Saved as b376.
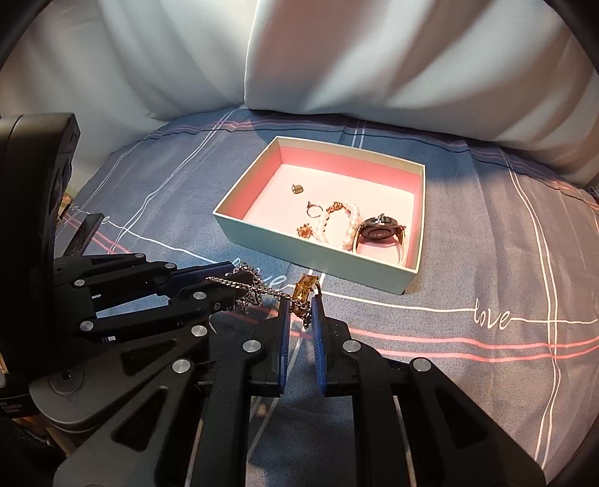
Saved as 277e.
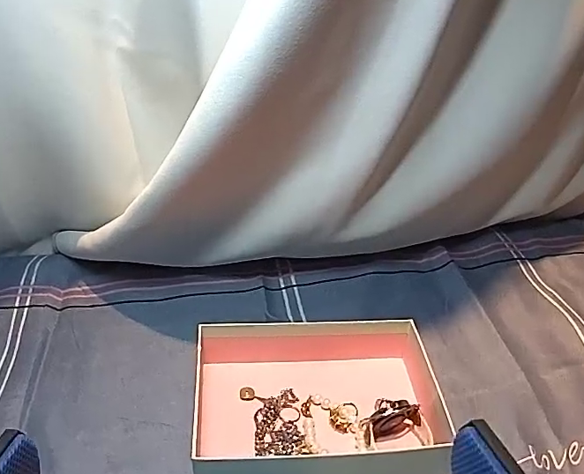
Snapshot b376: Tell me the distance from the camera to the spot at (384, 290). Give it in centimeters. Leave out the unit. 20.4
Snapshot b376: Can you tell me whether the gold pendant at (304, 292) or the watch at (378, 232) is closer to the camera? gold pendant
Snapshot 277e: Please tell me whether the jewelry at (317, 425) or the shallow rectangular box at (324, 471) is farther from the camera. jewelry
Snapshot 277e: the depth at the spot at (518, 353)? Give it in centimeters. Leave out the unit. 51.0
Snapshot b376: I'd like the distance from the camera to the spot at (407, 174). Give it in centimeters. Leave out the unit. 25.3
